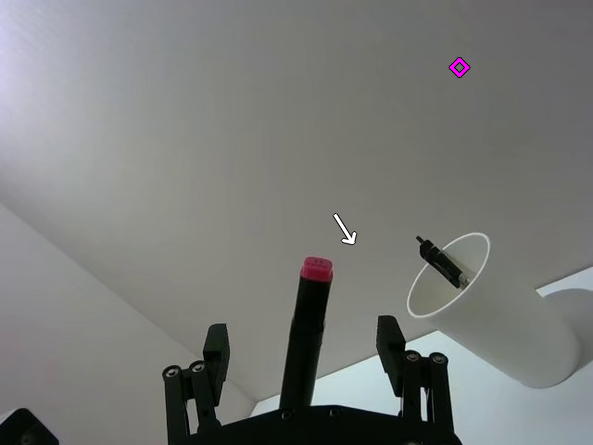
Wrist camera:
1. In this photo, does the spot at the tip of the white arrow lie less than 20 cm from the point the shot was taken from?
No
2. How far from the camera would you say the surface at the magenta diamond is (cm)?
28 cm from the camera.
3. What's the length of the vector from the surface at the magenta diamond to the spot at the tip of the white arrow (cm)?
That's roughly 23 cm.
